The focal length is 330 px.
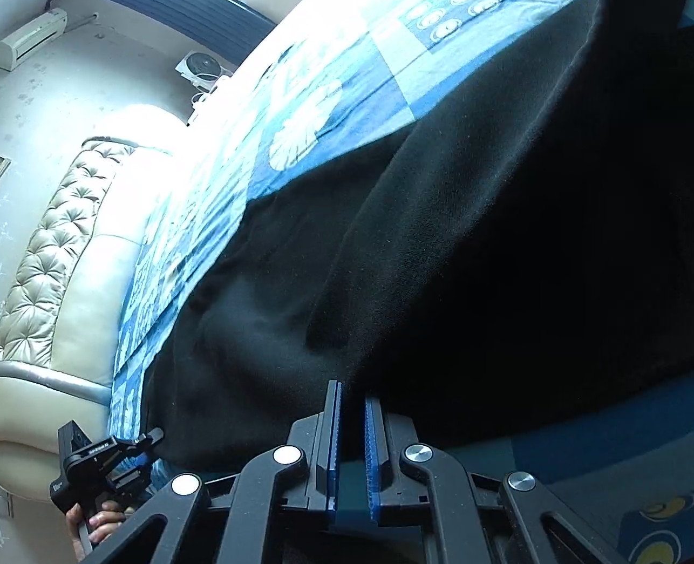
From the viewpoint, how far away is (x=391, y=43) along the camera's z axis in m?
0.284

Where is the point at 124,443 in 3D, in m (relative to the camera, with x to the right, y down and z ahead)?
(-0.264, 0.182, 0.289)

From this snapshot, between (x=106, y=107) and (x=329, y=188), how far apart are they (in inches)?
96.37

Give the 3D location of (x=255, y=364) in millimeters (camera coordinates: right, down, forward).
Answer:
(-60, 53, 205)

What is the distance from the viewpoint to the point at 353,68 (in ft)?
1.055

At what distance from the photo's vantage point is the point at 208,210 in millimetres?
537

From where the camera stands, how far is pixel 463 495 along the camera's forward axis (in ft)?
0.188

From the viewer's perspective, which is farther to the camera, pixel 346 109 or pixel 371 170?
pixel 346 109

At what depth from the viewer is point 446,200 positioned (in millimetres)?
117

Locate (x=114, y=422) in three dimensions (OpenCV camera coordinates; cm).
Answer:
(-69.1, 39.7, 73.1)

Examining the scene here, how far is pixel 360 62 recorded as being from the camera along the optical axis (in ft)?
1.037

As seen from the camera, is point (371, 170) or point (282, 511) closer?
point (282, 511)

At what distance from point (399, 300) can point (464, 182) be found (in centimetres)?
5.1

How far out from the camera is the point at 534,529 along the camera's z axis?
0.143ft

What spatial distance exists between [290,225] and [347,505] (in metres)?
0.193

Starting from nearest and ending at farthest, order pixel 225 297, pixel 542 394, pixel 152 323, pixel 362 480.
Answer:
pixel 542 394 → pixel 362 480 → pixel 225 297 → pixel 152 323

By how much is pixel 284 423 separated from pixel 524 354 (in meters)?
0.138

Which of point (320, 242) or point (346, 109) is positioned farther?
point (346, 109)

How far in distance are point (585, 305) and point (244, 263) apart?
0.255 metres

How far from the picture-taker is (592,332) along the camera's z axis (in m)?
0.093

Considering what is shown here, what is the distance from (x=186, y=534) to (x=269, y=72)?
0.833m

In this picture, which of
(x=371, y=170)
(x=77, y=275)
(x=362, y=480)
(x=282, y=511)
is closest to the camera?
(x=282, y=511)

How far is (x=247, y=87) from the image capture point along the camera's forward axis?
30.74 inches
